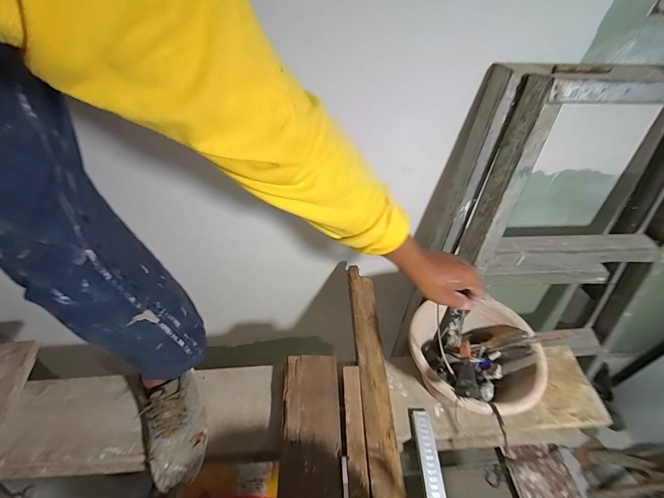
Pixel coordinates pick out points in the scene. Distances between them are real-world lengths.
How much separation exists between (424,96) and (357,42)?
0.200 m

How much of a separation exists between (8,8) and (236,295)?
46.26 inches

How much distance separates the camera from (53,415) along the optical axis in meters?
0.735

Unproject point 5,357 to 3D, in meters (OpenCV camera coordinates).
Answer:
(-0.779, 0.259, 0.817)

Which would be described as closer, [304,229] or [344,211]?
[344,211]

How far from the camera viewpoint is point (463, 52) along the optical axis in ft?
2.366

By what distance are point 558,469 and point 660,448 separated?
56.55 inches

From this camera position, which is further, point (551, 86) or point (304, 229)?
point (304, 229)

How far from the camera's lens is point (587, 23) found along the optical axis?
0.674m

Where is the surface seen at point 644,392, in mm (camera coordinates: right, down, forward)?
(1554, 715, 1703)

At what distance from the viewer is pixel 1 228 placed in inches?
13.77

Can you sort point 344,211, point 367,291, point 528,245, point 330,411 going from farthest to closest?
point 367,291 → point 528,245 → point 330,411 → point 344,211

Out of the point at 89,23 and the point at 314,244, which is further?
the point at 314,244

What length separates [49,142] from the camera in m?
0.360

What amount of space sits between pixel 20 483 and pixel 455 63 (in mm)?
2351

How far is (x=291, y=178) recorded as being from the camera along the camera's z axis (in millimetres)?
288

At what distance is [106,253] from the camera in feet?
1.433

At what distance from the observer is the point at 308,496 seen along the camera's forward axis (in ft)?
2.014

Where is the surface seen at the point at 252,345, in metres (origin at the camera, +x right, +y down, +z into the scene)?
(-0.317, 0.387, 1.366)

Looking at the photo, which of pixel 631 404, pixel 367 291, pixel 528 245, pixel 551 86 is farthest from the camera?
pixel 631 404

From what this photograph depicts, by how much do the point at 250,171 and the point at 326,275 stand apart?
0.818m

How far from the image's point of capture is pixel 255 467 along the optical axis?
156.0 centimetres

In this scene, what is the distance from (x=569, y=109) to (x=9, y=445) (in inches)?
54.25
